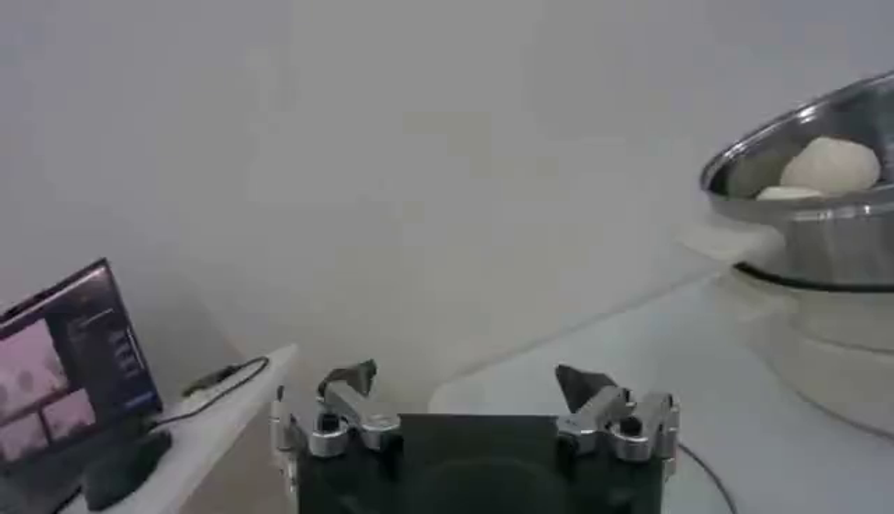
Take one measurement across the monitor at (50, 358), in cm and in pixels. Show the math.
Real size ≈ 23.8 cm
Endpoints: (27, 300), (83, 439)
Size in the image = √((83 − 27)² + (439 − 300)²) = 150 px
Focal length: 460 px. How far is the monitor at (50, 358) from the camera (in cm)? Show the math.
Depth = focal length × real size / size in the image = 460 × 23.8 / 150 = 73.0 cm
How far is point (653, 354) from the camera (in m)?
0.604
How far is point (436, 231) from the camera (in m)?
0.735
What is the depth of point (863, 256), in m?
0.301
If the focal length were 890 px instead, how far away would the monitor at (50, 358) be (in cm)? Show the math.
Depth = focal length × real size / size in the image = 890 × 23.8 / 150 = 141.2 cm
